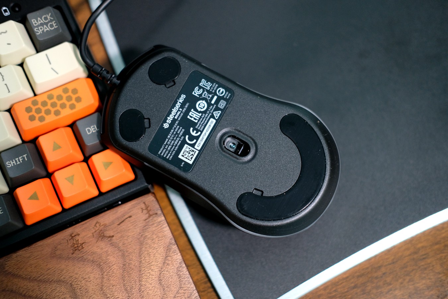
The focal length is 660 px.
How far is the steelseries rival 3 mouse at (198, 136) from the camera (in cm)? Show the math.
Endpoints: (110, 94), (333, 196)
True size ≈ 12.1 cm
Size in the image = sqrt((333 - 110)^2 + (196 - 94)^2) = 245 px
Distance = focal length * true size / size in the image = 660 * 12.1 / 245 = 32.6 cm
